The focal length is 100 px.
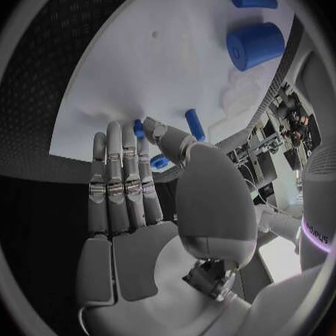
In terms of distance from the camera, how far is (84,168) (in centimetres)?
19.3

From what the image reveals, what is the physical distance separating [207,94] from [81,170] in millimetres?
291

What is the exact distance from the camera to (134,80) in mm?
74

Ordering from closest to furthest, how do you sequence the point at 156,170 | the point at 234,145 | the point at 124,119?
the point at 124,119 → the point at 156,170 → the point at 234,145

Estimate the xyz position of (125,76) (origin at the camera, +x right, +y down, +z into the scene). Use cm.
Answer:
(-3.6, -6.2, 6.8)

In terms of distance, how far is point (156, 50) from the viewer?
0.06 m

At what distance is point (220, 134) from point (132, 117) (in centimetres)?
26.0

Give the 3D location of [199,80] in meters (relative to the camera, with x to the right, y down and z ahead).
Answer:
(0.037, -0.080, 0.097)

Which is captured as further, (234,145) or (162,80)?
(234,145)

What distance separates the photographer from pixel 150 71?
0.236 ft

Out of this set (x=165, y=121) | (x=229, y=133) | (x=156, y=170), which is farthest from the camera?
(x=156, y=170)

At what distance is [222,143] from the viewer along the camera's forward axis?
396 millimetres

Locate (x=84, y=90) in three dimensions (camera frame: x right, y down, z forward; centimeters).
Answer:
(-7.3, -5.4, 5.9)

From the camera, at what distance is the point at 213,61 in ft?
0.26

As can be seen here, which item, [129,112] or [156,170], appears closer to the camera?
[129,112]

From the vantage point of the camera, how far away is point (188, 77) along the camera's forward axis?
89 mm

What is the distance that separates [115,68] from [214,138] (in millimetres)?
296

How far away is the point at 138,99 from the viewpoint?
9.3 cm

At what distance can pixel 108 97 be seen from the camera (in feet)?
0.25

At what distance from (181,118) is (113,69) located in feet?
0.35

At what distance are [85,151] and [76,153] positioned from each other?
0.02 m

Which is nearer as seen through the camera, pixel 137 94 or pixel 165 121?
pixel 137 94
